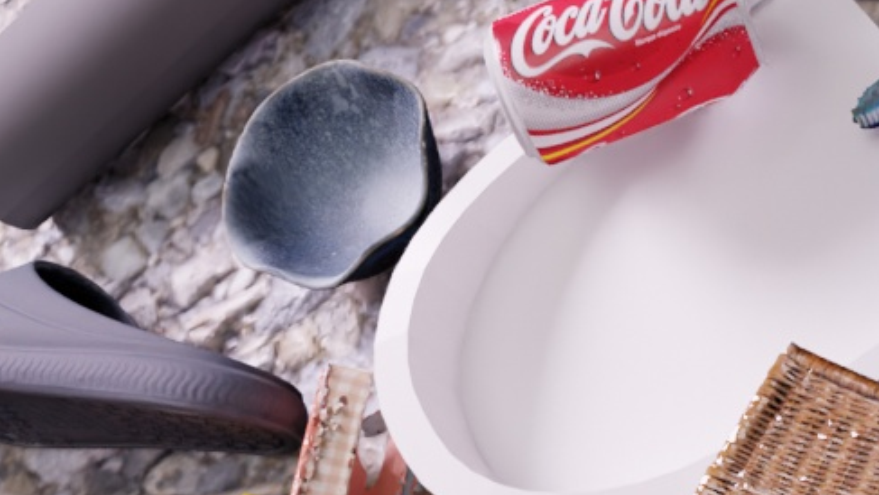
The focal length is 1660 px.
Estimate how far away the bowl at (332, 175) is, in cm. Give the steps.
Opposite edges: (329, 61), (329, 290)
Real span ≈ 10.4 cm
Span in the image = 290 − 61 = 229 px
Depth = focal length × real span / span in the image = 1660 × 10.4 / 229 = 75.4 cm
